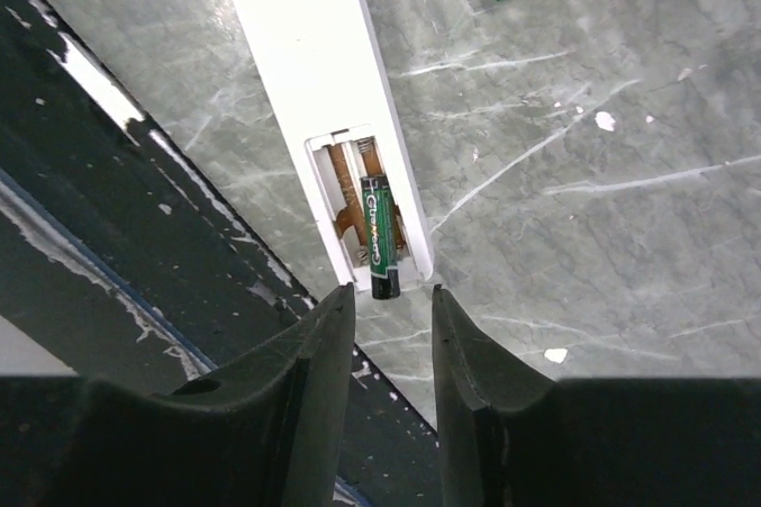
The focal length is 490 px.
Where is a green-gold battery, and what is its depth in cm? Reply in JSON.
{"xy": [376, 192], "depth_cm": 16.3}
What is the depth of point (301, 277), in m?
0.204
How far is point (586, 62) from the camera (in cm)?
16.2
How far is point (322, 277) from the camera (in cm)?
20.3
